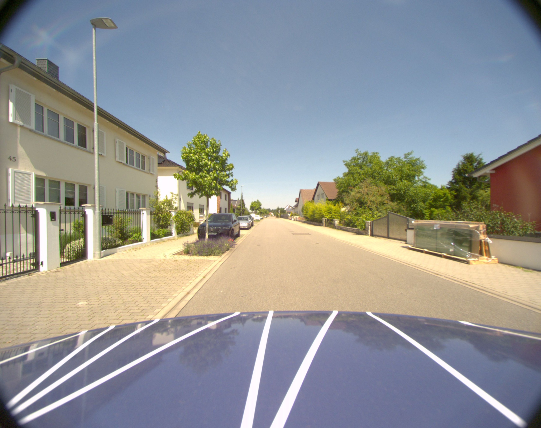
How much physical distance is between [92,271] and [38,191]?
5200 mm

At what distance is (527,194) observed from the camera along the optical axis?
8.09 metres

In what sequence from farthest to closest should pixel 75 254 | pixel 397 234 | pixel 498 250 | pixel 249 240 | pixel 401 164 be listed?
pixel 401 164
pixel 249 240
pixel 397 234
pixel 75 254
pixel 498 250

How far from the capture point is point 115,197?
11.0 meters

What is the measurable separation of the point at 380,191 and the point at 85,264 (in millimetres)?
18630

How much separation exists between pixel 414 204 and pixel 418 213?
8451 millimetres

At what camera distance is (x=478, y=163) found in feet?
95.3

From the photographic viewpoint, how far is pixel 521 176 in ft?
27.2

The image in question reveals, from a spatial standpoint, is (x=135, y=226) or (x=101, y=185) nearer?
(x=101, y=185)

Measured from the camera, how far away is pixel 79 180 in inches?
352

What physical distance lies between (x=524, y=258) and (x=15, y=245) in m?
15.7

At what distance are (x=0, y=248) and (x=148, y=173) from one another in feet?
29.5

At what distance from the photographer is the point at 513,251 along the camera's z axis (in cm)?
520

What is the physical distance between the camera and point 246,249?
9.54 metres

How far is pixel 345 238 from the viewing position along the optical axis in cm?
1259

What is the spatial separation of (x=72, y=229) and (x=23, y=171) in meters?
2.49

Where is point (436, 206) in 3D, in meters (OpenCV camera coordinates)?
(24.12, -1.38, 27.84)

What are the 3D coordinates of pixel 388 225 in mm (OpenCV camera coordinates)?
(6583, 533, 10667)

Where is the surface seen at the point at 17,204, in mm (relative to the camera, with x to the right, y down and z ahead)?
(-8882, -404, 6634)

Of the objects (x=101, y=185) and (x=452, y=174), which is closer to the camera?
(x=101, y=185)

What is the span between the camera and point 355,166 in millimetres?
25887

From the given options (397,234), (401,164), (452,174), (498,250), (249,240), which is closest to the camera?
(498,250)
